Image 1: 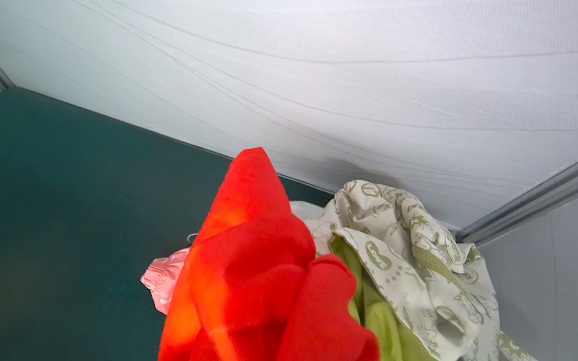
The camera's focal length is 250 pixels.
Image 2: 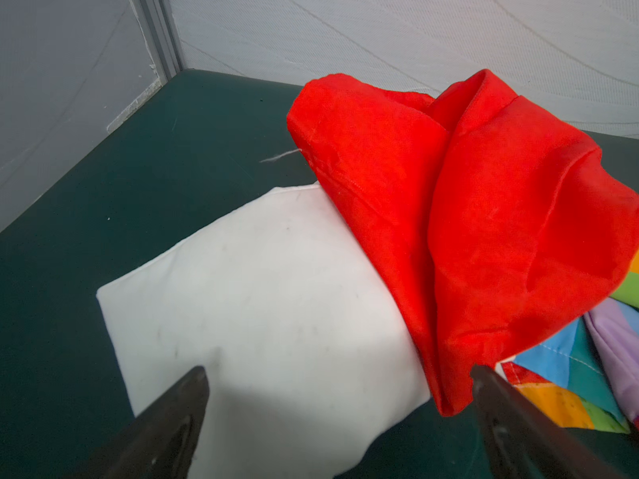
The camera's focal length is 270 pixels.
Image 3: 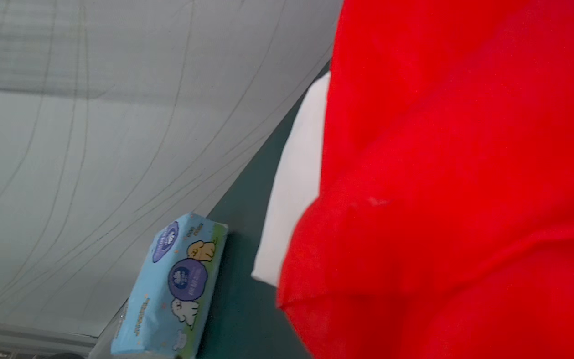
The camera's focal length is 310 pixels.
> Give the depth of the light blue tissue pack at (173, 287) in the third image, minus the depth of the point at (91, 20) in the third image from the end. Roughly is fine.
-98 mm
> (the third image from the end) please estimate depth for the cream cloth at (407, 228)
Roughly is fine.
Approx. 398 mm
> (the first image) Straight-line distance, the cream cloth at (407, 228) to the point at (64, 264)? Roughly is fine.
Approx. 578 mm
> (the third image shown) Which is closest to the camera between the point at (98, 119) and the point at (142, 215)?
The point at (98, 119)
